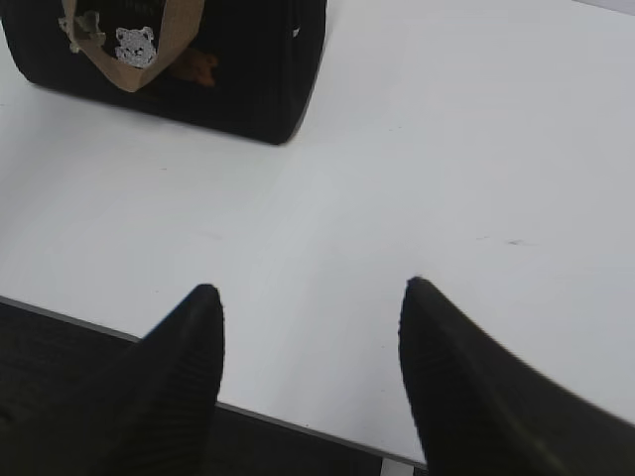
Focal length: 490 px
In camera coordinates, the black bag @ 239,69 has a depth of 0.37 metres.
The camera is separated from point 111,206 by 0.38 metres.
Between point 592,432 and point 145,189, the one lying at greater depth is point 145,189.
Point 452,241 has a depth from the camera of 0.39 metres.
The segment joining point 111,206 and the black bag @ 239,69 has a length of 0.14 metres.
